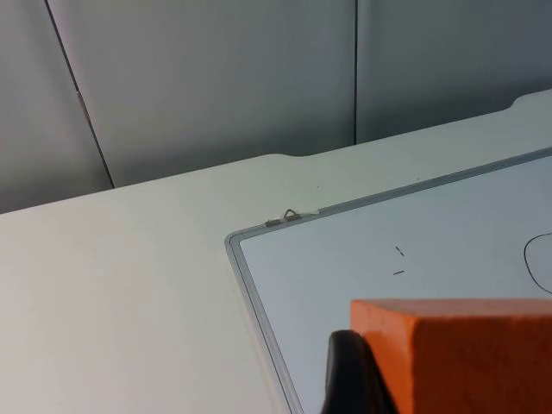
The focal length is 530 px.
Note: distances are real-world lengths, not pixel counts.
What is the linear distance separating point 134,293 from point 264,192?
23.0 cm

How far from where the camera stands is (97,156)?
80.5 centimetres

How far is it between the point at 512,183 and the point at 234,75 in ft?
1.342

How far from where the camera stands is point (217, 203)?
72.5 centimetres

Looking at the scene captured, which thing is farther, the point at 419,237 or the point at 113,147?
the point at 113,147

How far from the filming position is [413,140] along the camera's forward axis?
0.806 meters

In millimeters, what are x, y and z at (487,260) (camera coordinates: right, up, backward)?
(227, -48, -577)

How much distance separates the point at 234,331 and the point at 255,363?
4.7 centimetres

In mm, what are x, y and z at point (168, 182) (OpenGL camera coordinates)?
(-160, 51, -776)

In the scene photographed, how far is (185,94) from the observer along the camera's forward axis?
775 mm

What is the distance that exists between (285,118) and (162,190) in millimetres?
226

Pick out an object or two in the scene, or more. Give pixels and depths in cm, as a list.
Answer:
- orange cube [466, 354]: 9.5 cm

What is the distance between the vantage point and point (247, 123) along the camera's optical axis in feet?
2.713

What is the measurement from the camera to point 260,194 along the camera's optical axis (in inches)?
28.76

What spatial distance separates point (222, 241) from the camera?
0.657 m

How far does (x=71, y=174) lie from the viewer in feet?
2.666

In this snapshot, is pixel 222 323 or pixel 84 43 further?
pixel 84 43

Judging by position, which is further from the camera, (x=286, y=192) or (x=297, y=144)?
(x=297, y=144)
